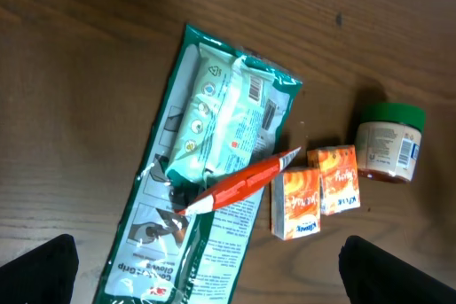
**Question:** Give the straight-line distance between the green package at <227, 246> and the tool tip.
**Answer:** 211 mm

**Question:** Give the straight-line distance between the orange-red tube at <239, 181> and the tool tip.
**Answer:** 174 mm

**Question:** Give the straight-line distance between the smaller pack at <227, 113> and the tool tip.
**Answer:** 184 mm

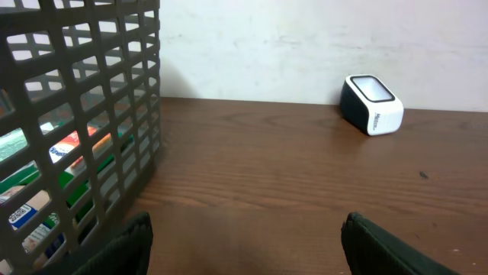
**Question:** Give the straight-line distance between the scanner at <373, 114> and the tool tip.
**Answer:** 448 mm

